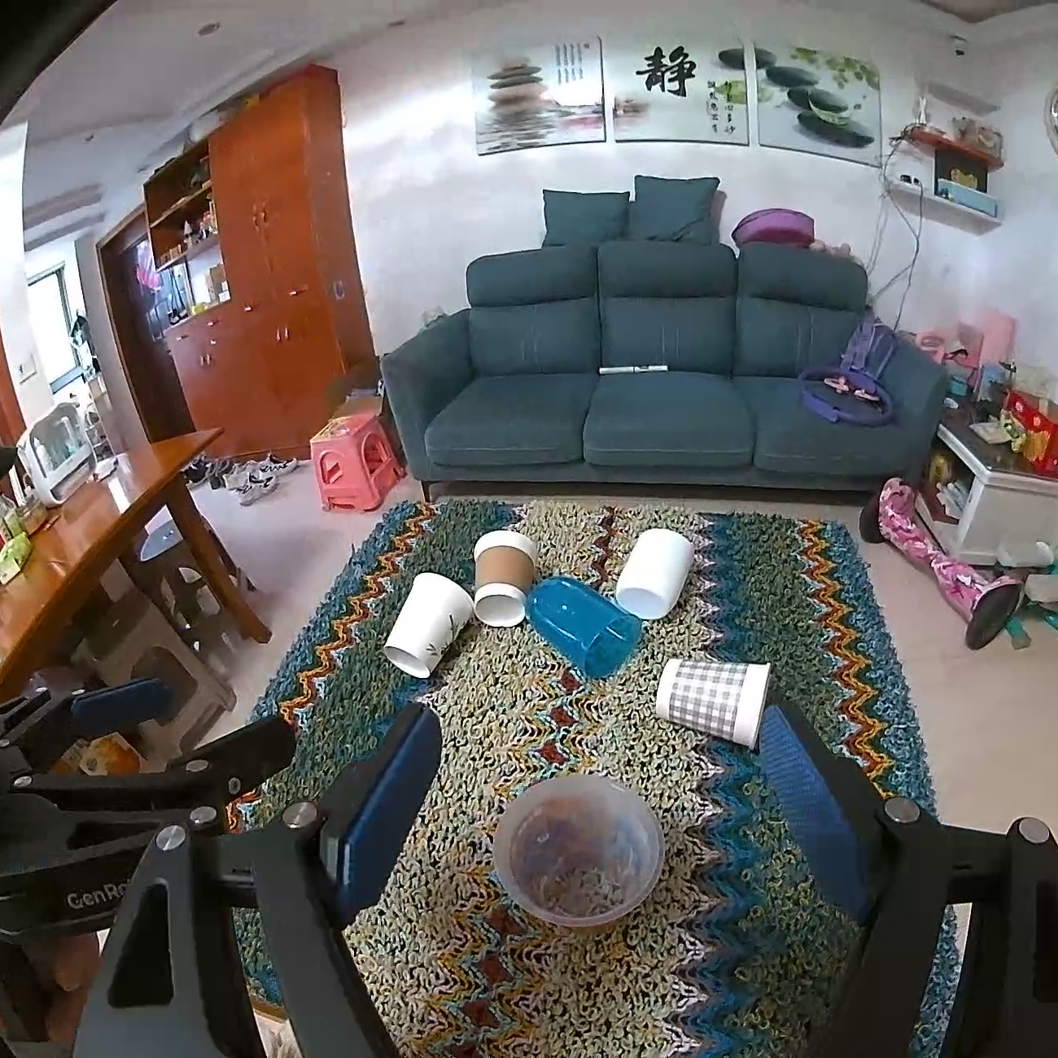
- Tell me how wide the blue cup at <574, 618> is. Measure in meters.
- The real width of the blue cup at <574, 618> is roughly 0.063 meters.
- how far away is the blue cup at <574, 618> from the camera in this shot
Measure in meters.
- Looking through the camera, the blue cup at <574, 618> is about 0.443 meters away.
